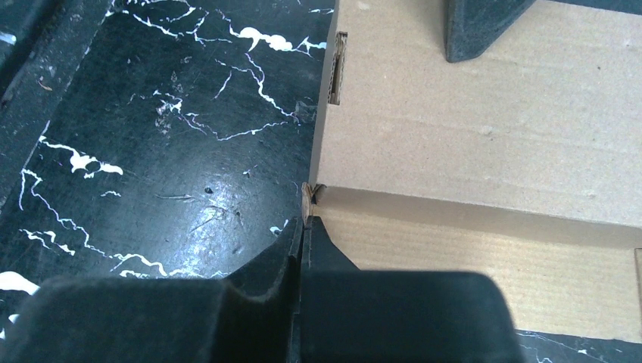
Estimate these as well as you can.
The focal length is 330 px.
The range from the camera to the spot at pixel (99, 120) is 16.6 cm.
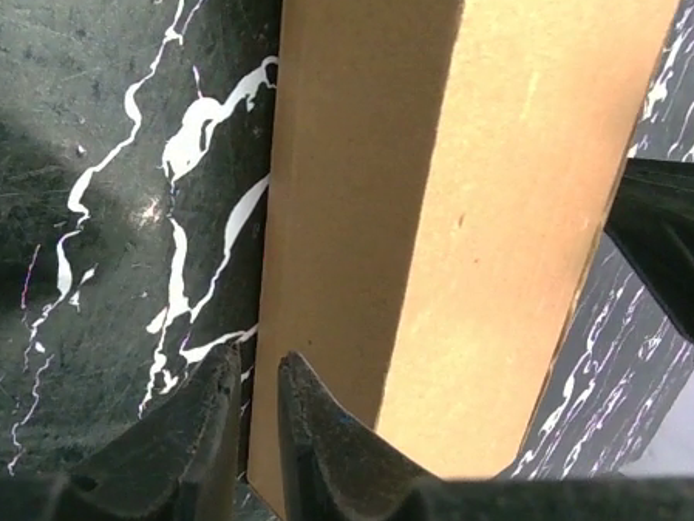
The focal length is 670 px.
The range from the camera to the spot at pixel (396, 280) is 15.4 cm.
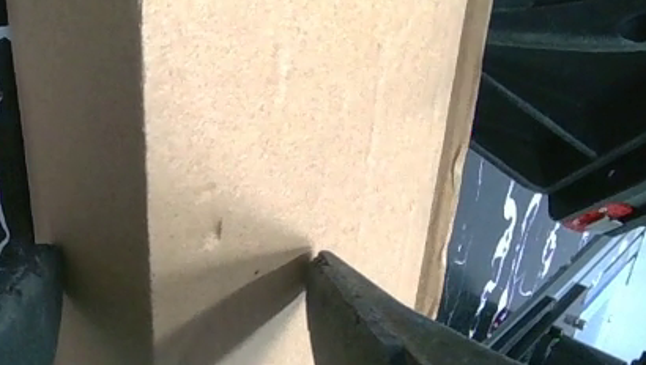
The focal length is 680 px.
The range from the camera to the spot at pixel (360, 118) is 14.7 cm.
